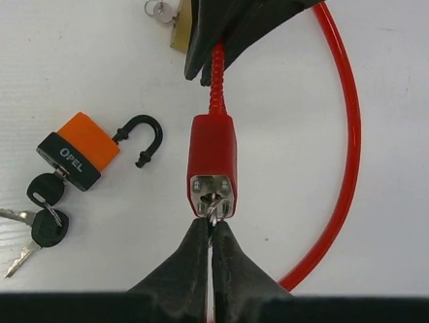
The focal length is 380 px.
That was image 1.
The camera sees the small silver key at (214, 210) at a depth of 14.7 cm.
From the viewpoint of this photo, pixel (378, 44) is 45.5 cm away.
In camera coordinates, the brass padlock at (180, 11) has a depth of 33.1 cm.
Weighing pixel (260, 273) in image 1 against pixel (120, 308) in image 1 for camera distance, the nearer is pixel (120, 308) in image 1.
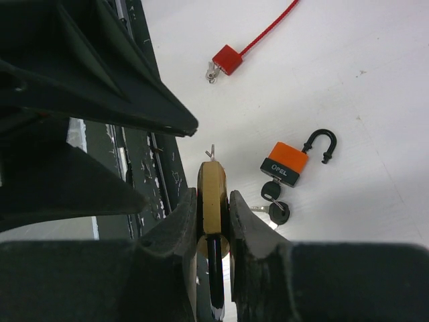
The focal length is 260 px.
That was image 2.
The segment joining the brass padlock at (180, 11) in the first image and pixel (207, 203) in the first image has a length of 23.4 cm.
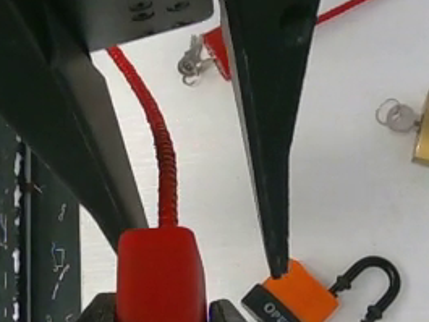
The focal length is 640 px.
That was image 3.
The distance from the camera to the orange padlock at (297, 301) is 37.7 cm.
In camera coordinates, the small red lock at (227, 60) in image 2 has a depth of 37.6 cm.
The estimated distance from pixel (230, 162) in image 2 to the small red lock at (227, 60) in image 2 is 14.8 cm.
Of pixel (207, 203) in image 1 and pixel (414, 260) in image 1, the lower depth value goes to pixel (207, 203) in image 1.
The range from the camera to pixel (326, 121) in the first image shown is 40.5 cm.
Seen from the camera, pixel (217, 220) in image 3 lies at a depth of 41.8 cm.
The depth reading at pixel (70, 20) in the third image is 16.7 cm.
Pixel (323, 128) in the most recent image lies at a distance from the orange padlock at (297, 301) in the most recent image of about 12.0 cm.
